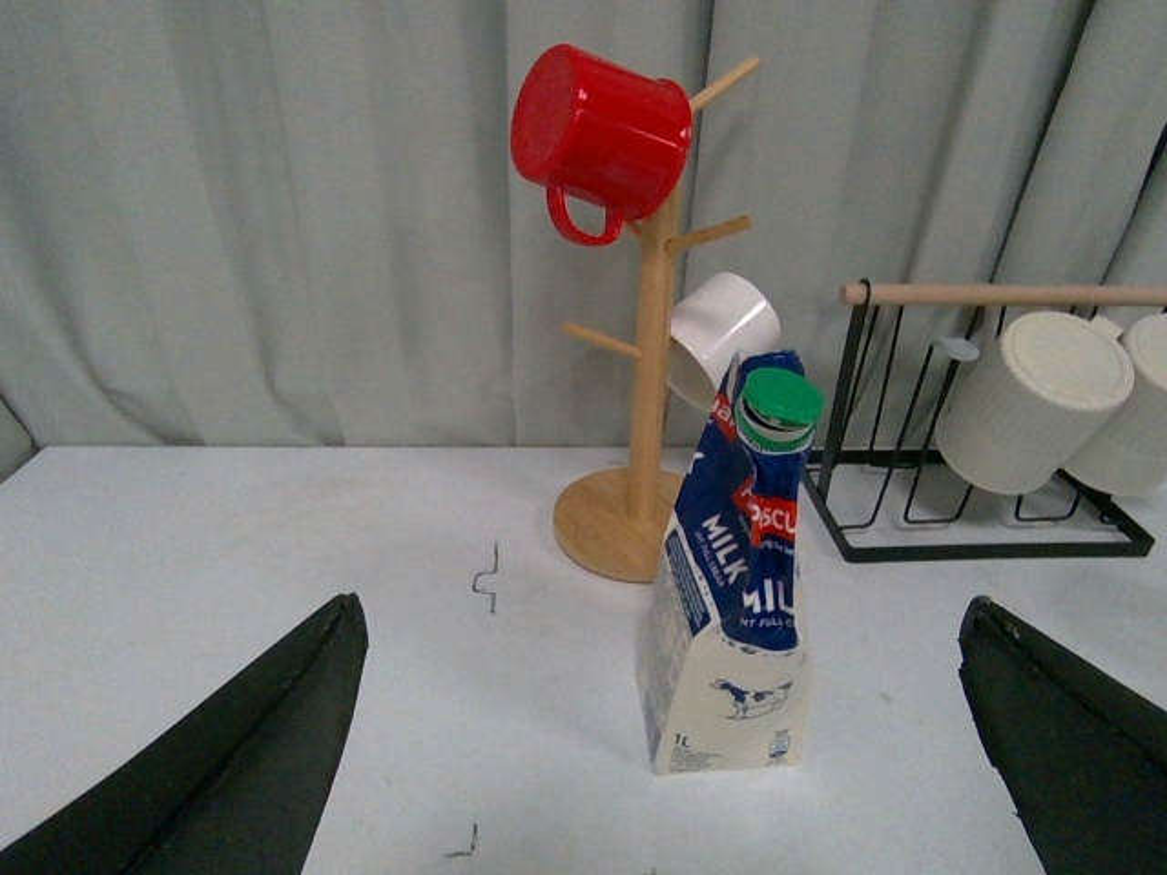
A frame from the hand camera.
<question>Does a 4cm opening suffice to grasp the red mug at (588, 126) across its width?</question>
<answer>No.</answer>
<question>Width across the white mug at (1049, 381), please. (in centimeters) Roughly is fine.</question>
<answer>8cm.</answer>
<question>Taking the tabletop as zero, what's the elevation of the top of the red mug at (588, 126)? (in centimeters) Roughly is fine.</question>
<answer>30cm.</answer>
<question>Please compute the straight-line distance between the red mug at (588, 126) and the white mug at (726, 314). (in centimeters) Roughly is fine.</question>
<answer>16cm.</answer>
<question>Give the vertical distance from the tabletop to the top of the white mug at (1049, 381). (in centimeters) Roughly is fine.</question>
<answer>17cm.</answer>
